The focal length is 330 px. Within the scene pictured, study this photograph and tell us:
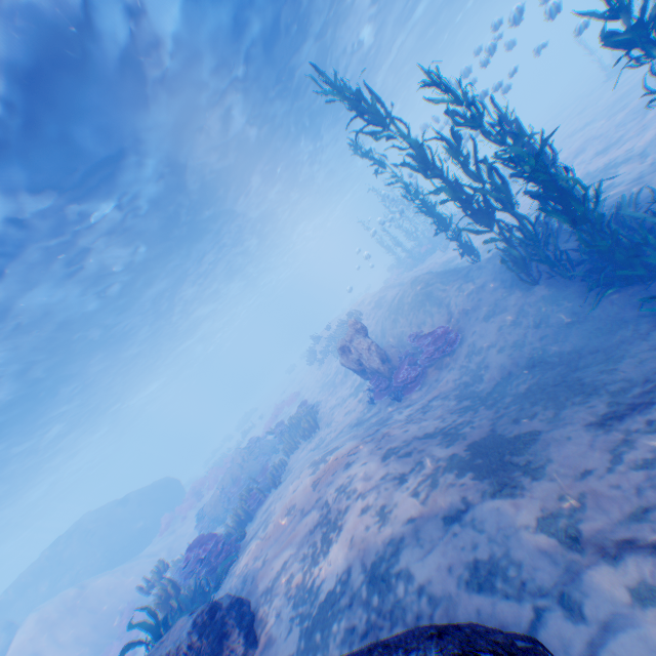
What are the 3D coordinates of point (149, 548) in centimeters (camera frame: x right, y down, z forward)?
(-1149, 1418, 2106)

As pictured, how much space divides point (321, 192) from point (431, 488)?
1500 inches

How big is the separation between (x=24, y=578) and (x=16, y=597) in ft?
4.09

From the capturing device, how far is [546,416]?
502 centimetres

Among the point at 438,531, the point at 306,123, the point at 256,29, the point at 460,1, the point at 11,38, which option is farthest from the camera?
the point at 460,1

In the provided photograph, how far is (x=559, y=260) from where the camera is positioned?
7.71 m

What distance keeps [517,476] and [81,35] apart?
1242 centimetres

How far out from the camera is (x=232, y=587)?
740 centimetres

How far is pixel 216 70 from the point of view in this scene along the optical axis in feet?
38.4

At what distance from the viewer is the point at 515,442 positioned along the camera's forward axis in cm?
480

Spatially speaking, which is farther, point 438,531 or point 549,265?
point 549,265

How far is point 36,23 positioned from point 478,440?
1195 centimetres

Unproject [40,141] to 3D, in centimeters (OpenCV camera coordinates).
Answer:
(-764, -494, 871)

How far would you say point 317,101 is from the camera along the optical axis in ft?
65.3

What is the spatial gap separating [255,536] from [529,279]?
9734mm

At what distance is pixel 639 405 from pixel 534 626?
2.93 m

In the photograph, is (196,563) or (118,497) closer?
(196,563)

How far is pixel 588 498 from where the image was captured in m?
3.40

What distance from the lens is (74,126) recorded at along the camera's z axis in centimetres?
912

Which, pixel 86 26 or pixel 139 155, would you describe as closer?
pixel 86 26

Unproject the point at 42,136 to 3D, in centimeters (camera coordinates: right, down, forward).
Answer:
(-753, -504, 866)

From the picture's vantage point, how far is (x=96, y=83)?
8.74 metres

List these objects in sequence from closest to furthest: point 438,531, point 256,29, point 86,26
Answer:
point 438,531 < point 86,26 < point 256,29
